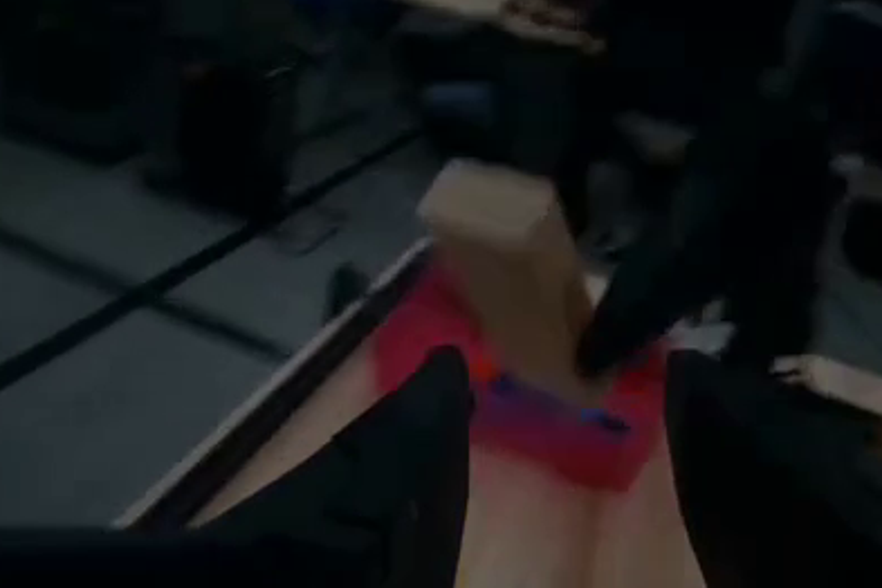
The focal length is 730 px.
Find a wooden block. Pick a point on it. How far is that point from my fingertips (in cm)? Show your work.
Where the fingertips would meet: pixel (577, 390), depth ≈ 11.0 cm
Wooden block: pixel (492, 214), depth ≈ 14.9 cm
Ahead = object depth - fingertip depth = 14.9 - 11.0 = 3.9 cm
Right of the fingertips ≈ -1.4 cm
Down from the fingertips ≈ -2.9 cm
Distance = √(ahead² + right² + down²) = √(3.9² + (-1.4)² + (-2.9)²) = 5.1 cm
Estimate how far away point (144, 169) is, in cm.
253.9
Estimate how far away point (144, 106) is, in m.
2.55
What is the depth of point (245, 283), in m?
2.22
